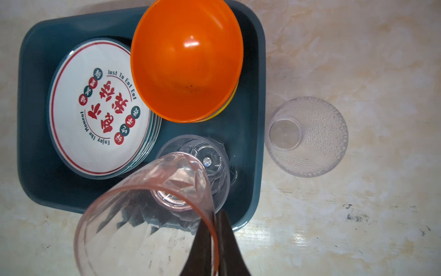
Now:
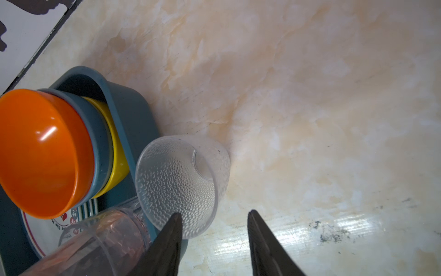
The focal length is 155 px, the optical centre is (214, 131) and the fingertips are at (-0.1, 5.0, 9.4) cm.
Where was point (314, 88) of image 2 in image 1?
[388, 114]
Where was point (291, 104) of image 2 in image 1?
[367, 118]
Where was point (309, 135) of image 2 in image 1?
[370, 144]
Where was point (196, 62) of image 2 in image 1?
[305, 51]
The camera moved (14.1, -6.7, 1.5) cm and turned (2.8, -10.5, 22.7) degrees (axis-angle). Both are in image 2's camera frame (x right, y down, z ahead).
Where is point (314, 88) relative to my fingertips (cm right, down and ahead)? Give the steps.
Match in image 1: (388, 114)
Lens distortion: small
With the camera's turn undone = (388, 114) rotated by (-2.8, 10.5, -22.7) degrees = (438, 30)
Shift in x = 438 − 314 = 124 px
Pixels from centre = 438 − 214 = 224 px
Depth = (focal length × move right − pixels from centre × move ahead) / shift = (155 × 14.1 − 224 × 1.5) / 124 = (2185.5 − 336) / 124 = 1849.5 / 124 = 14.9 cm
Right of the camera ≈ 9.7 cm
Down from the camera ≈ -3.8 cm
From the fingertips = (right, down, depth) − fingertips = (9.7, -3.8, 14.9) − (-0.1, 5.0, 9.4) = (9.8, -8.8, 5.5) cm
Between the fingers? no
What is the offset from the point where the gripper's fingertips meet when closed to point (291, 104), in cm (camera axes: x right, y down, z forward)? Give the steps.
Match in image 1: (367, 118)
Lens distortion: small
With the camera's turn undone = (367, 118) rotated by (-2.8, 10.5, -22.7) degrees = (412, 47)
Shift in x = 412 − 291 = 121 px
Pixels from centre = 412 − 214 = 198 px
Depth = (focal length × move right − pixels from centre × move ahead) / shift = (155 × 14.1 − 198 × 1.5) / 121 = (2185.5 − 297) / 121 = 1888.5 / 121 = 15.6 cm
Right of the camera ≈ 7.7 cm
Down from the camera ≈ -2.5 cm
From the fingertips = (right, down, depth) − fingertips = (7.7, -2.5, 15.6) − (-0.1, 5.0, 9.4) = (7.8, -7.5, 6.2) cm
Between the fingers? no
